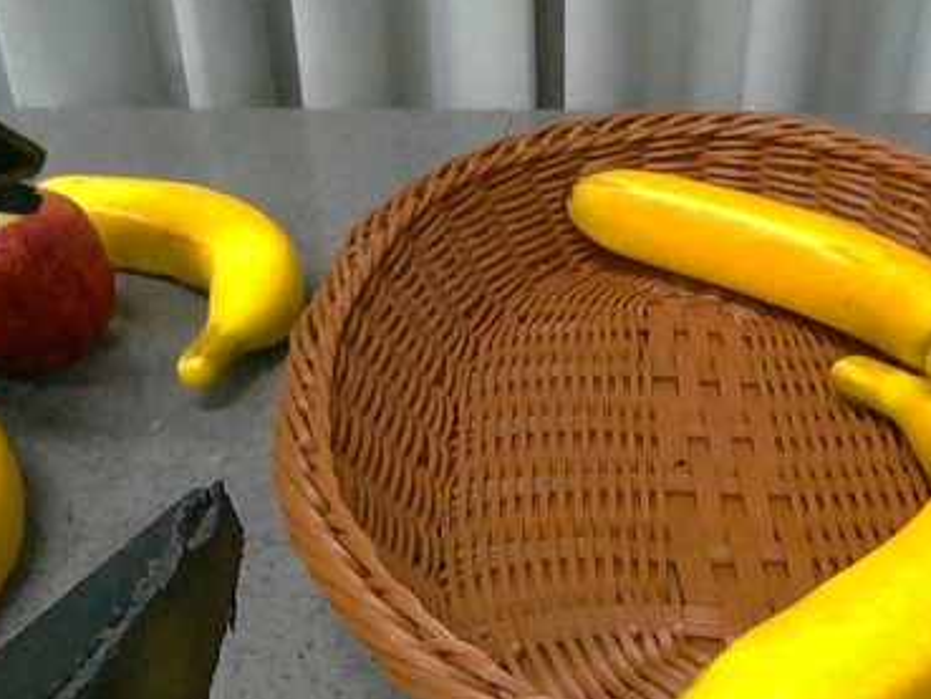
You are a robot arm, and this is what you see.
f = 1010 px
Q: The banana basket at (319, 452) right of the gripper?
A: no
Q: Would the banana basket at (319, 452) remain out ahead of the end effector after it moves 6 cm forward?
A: yes
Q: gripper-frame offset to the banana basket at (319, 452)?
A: left 6.3 cm, down 9.5 cm, forward 12.4 cm
